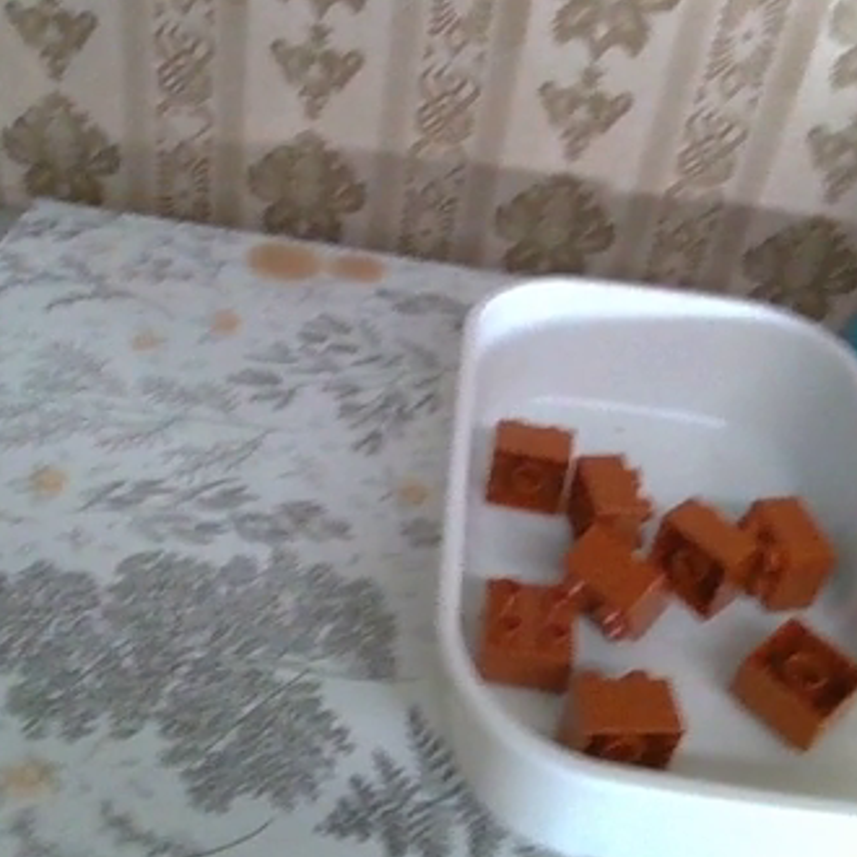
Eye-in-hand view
Question: Does the white container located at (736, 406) appear on the right-hand side relative to the gripper?
Answer: yep

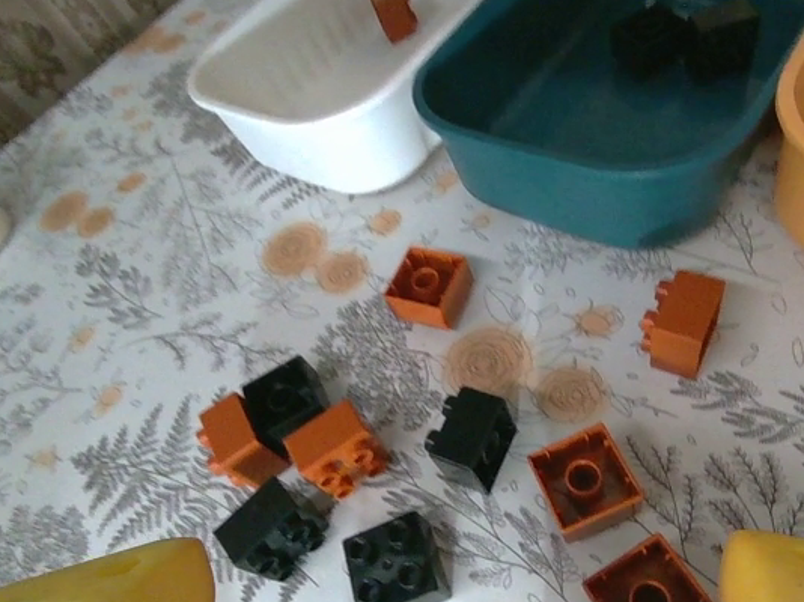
Question: Does the studs-up black lego located at (396, 568) appear on the right-hand side relative to the gripper?
Answer: nope

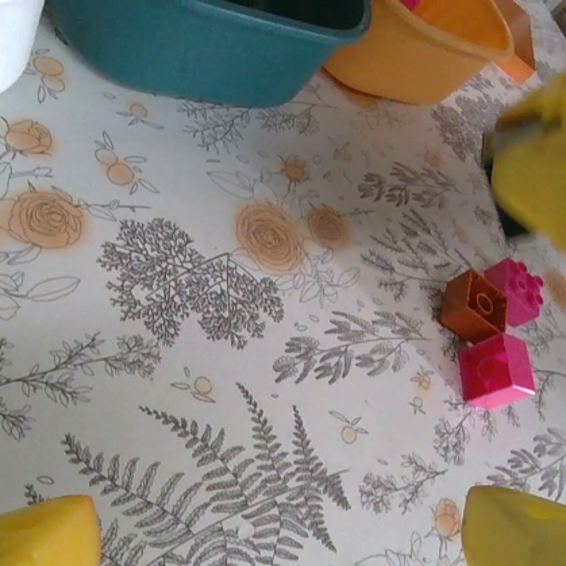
Question: Does the magenta brick located at (496, 365) appear on the right-hand side relative to the gripper?
Answer: yep

